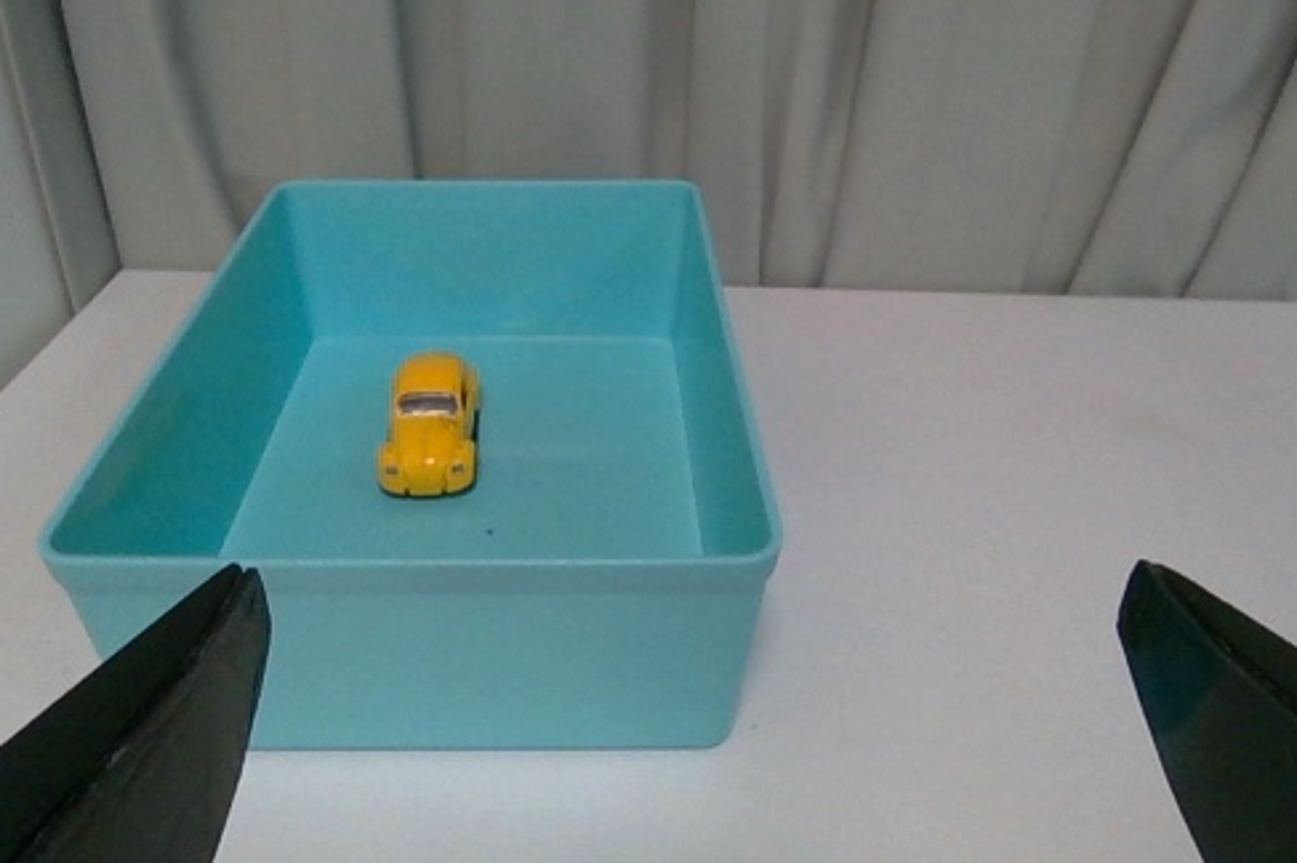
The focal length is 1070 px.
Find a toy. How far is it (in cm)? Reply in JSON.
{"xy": [427, 456], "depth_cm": 49.8}
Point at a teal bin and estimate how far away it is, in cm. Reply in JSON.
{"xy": [627, 374], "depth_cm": 61.1}
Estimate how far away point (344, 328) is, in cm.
63.6
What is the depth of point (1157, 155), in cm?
62.2
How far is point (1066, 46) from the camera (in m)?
0.590
